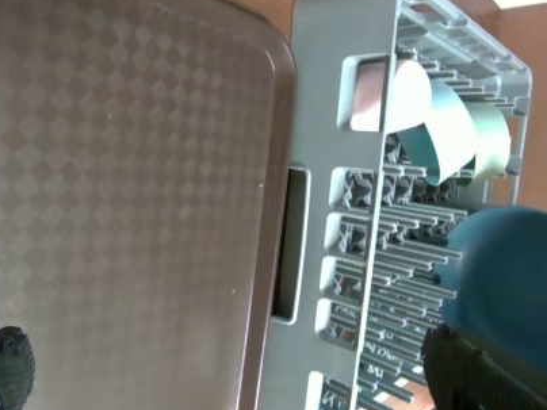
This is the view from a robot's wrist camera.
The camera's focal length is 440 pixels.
Q1. Can you measure the point at [50, 211] to the point at [408, 83] (cm)? No need to be exact. Reply in plain English.
A1. The real-world distance between the point at [50, 211] and the point at [408, 83] is approximately 30 centimeters.

Q2. Can you measure the point at [87, 344] to the point at [248, 264] (cm)? No need to be exact. Reply in plain English.
A2. The real-world distance between the point at [87, 344] and the point at [248, 264] is approximately 16 centimeters.

Q3. Can you measure the point at [168, 181] to the point at [238, 395] (cm)? No need to be exact. Reply in plain English.
A3. The real-world distance between the point at [168, 181] and the point at [238, 395] is approximately 23 centimeters.

Q4. i need the depth for the point at [87, 344]
(in cm) No need to be exact. Reply in plain English.
A4. The depth of the point at [87, 344] is 29 centimeters.

Q5. the depth at the point at [50, 211] (cm)? No need to be exact. Reply in plain English.
A5. Relative to the camera, the point at [50, 211] sits at a depth of 26 centimeters.

Q6. In this image, which is closer: the point at [248, 264] or the point at [440, 291]? Reply in plain English.
A6. The nearer to the camera, of the point at [248, 264] and the point at [440, 291], is the point at [248, 264].

